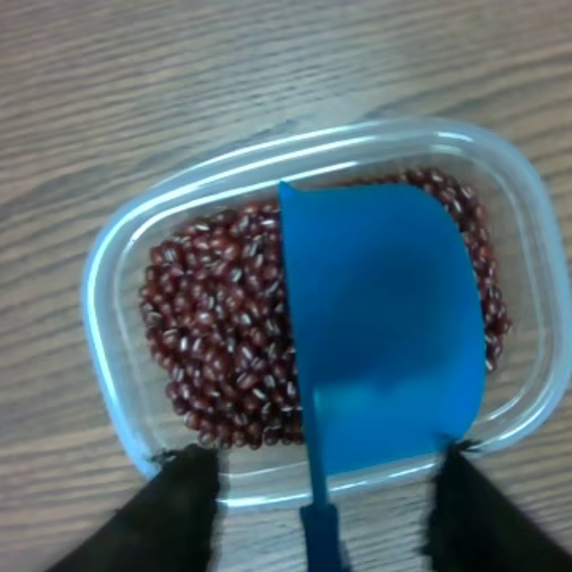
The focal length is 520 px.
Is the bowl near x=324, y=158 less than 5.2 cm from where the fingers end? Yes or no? no
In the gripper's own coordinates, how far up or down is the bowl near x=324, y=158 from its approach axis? 3.8 cm up
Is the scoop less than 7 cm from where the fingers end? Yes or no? yes
